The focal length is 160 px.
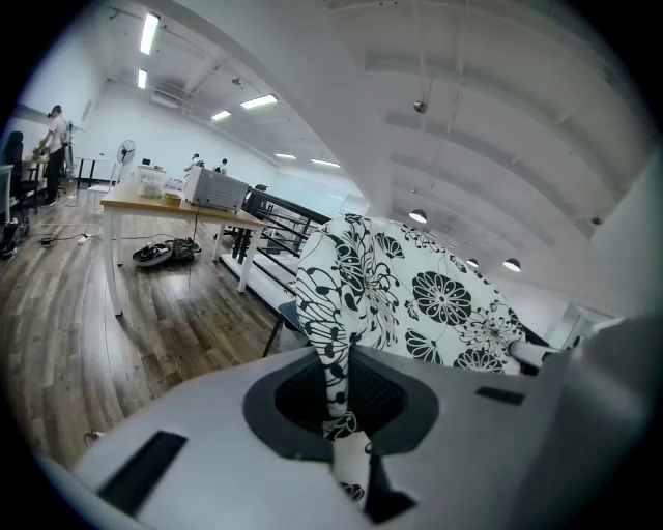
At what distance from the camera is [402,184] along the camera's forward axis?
4.530 metres

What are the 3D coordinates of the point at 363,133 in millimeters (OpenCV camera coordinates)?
(590, -2629, 2484)

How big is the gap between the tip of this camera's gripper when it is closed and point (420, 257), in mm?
177

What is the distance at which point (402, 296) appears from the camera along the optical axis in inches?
7.42

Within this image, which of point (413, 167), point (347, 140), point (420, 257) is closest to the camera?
point (420, 257)

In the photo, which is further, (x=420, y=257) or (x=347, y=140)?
(x=347, y=140)

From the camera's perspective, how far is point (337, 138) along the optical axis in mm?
2165

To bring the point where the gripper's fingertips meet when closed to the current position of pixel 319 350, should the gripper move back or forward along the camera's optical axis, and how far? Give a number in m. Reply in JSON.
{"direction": "back", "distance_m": 0.022}

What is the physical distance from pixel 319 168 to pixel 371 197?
2.311m

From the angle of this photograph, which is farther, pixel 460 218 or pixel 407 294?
pixel 460 218

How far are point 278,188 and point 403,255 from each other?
258.12 inches

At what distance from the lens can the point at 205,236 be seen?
2220 mm

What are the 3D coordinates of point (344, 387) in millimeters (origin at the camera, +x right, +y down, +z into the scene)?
(7, 77, 85)

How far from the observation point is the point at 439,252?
0.221 m

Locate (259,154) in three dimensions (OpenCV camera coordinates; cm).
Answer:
(-282.8, -434.2, 495.4)

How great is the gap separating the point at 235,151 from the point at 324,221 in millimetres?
5889

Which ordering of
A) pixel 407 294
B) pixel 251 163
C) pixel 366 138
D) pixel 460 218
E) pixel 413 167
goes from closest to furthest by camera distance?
pixel 407 294 < pixel 366 138 < pixel 413 167 < pixel 460 218 < pixel 251 163

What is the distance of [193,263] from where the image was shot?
4.834ft

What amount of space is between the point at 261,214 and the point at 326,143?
1.637 m

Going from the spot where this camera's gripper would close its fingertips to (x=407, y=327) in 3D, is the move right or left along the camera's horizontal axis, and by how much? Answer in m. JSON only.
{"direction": "right", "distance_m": 0.081}

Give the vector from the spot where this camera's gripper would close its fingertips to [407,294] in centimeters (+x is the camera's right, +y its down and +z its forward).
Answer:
(9.0, -1.7, 8.3)

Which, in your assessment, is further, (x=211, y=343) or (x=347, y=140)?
(x=347, y=140)

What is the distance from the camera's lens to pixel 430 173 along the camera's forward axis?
11.264 ft

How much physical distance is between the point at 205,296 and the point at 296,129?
15.656 ft

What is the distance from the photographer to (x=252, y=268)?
71.93 inches

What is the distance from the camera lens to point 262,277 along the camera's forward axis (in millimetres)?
1746

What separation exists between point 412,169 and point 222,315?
5.116 m
